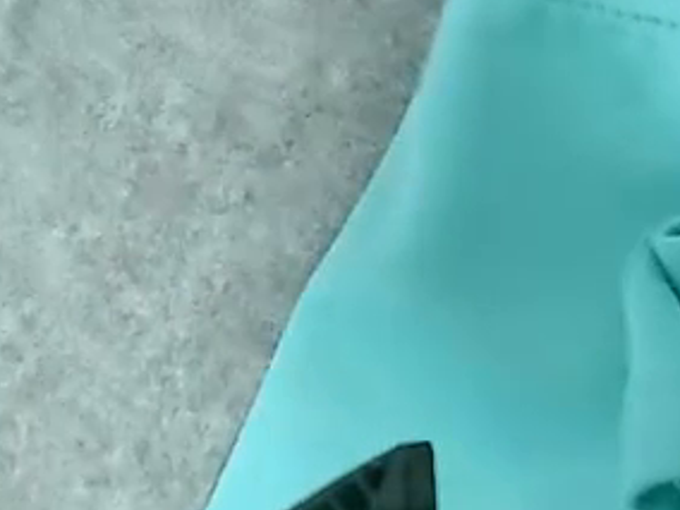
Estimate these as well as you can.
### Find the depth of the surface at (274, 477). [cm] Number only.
22.4

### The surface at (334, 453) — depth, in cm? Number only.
21.7

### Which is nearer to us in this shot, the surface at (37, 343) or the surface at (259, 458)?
surface at (259, 458)

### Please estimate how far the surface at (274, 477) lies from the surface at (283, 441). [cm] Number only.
0.8

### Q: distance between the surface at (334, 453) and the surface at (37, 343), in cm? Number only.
8.4

